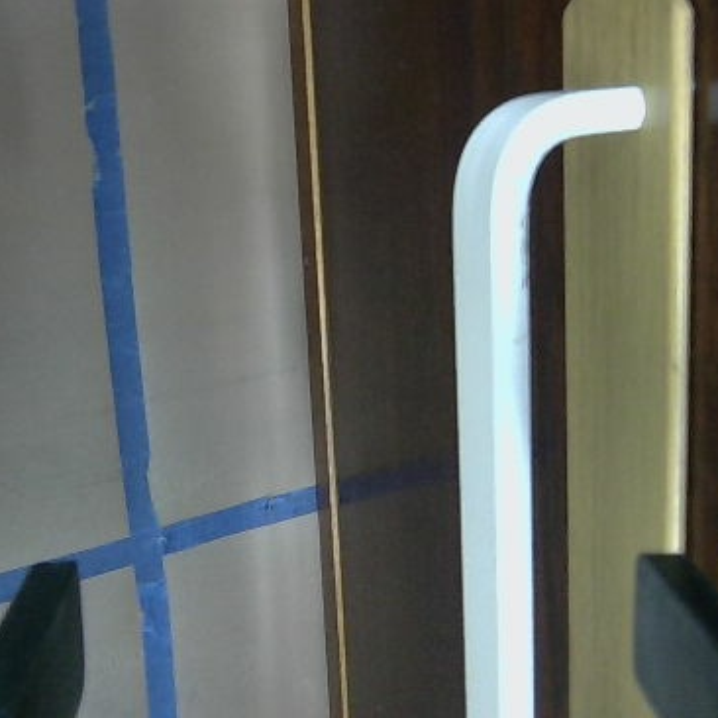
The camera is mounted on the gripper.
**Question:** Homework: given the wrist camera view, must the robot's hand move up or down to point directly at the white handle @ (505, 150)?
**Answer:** Up

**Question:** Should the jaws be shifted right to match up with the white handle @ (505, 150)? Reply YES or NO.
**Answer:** YES

